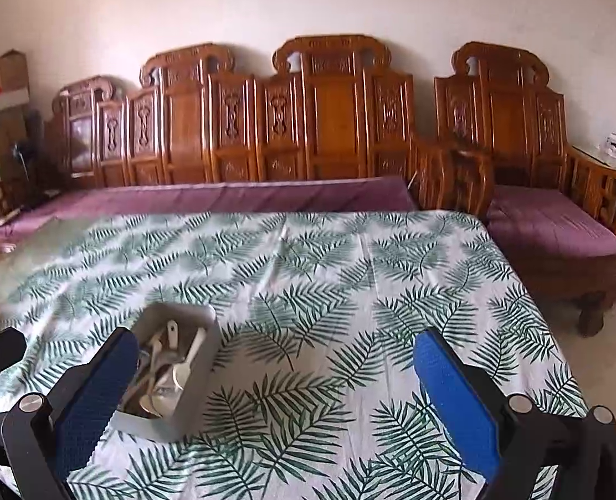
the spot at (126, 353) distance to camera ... 0.10m.
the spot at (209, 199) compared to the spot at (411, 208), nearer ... The spot at (411, 208).
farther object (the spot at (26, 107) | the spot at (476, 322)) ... The spot at (26, 107).
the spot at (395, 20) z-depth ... 1.23m.
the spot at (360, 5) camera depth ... 1.22m.
